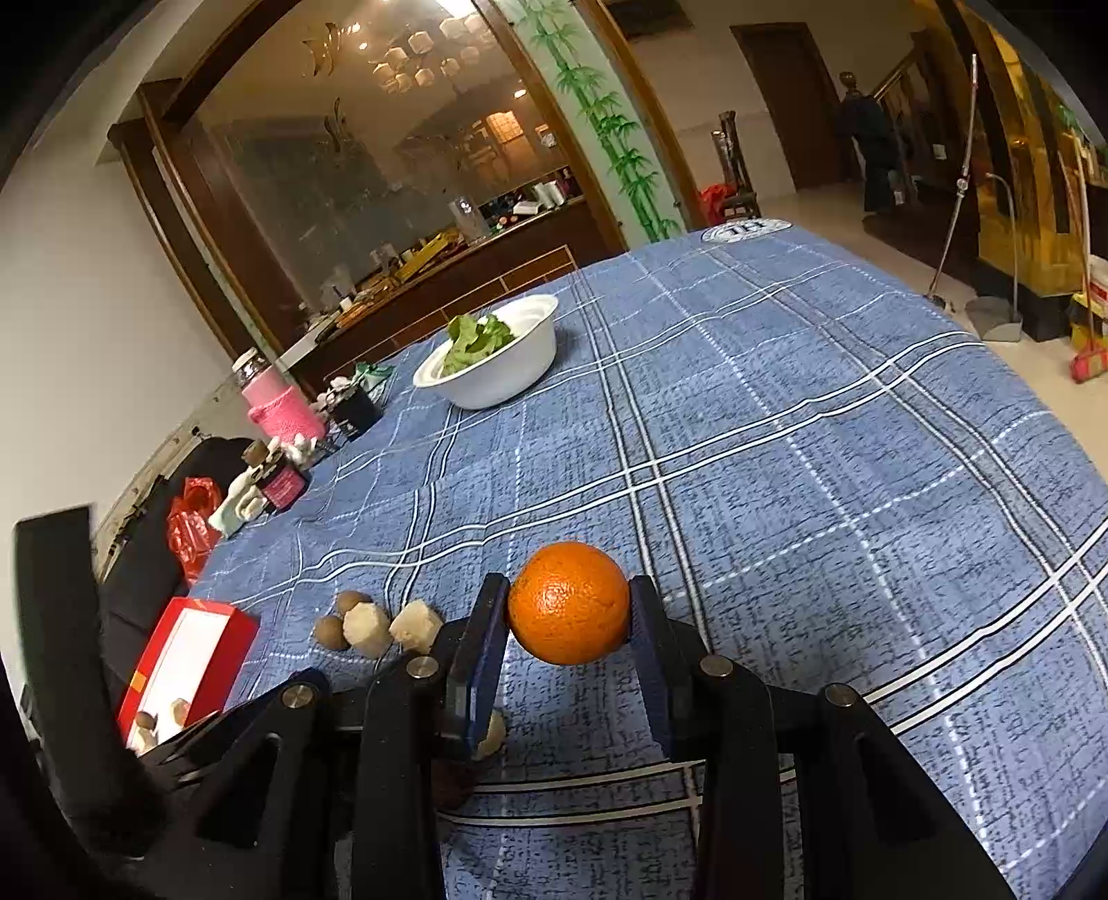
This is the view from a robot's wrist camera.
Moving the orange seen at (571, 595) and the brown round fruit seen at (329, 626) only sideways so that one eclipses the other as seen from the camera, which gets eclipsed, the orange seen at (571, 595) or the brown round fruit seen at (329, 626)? The brown round fruit
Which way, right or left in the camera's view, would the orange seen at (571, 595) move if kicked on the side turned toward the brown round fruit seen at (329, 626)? Right
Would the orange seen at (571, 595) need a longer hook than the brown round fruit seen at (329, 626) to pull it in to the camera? No
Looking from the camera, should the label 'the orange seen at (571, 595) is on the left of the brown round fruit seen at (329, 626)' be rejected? Yes
